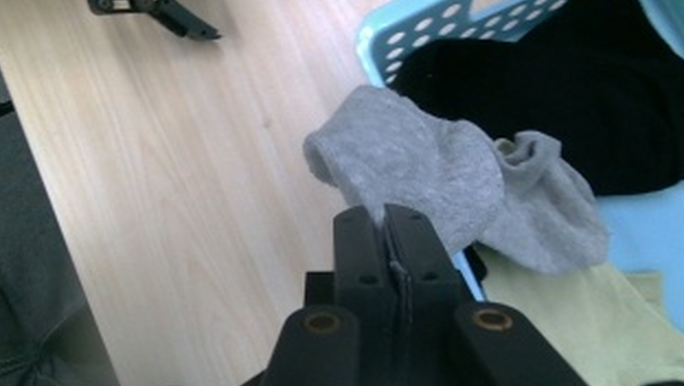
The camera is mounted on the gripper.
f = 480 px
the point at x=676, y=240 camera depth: 281 mm
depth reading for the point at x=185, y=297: 293 mm
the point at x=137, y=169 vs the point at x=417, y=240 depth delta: 213 mm
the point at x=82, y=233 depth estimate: 302 mm
